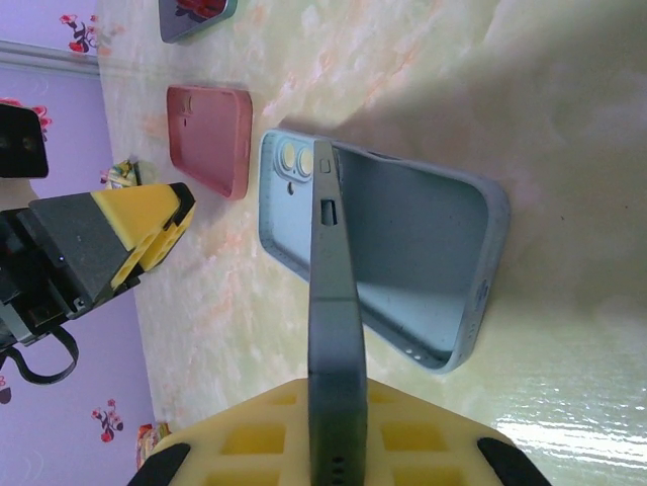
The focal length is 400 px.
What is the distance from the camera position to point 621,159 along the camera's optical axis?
100mm

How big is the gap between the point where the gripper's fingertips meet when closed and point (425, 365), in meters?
0.071

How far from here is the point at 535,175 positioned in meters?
0.118

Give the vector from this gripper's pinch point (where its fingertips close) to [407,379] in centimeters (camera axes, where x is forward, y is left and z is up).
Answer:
(7.6, -3.3, -2.2)

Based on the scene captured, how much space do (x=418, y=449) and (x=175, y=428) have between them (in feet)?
1.803

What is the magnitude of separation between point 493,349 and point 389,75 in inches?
4.41

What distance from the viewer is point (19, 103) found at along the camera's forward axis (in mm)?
717

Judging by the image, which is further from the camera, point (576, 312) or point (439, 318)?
point (439, 318)

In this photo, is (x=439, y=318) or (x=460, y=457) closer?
(x=460, y=457)

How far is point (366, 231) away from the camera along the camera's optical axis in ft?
0.584

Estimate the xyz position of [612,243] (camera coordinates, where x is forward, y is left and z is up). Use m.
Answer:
(0.103, -0.076, 0.000)

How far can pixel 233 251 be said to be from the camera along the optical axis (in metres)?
0.305

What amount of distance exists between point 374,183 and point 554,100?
75 millimetres

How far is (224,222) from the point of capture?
31.2 cm

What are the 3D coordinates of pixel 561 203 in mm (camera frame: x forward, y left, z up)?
(112, -68, 12)

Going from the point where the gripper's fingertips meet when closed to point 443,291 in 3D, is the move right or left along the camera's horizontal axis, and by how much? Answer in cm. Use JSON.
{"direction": "right", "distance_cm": 4.2}

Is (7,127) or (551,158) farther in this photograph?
(7,127)

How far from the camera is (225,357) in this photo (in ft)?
1.123

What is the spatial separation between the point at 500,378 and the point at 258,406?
0.093m

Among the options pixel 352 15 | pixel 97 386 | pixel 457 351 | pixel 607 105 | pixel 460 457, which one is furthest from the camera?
pixel 97 386

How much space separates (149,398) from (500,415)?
2.448 ft

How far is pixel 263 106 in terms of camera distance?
244 millimetres

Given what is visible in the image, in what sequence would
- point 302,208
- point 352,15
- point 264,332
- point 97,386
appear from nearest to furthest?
1. point 352,15
2. point 302,208
3. point 264,332
4. point 97,386

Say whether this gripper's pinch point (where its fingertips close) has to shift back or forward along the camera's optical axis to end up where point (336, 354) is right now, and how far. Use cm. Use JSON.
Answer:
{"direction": "back", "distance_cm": 3.3}

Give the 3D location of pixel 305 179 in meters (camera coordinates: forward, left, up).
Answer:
(0.211, 0.011, 0.034)

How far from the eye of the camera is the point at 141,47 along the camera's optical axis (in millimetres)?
464

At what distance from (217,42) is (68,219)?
0.171m
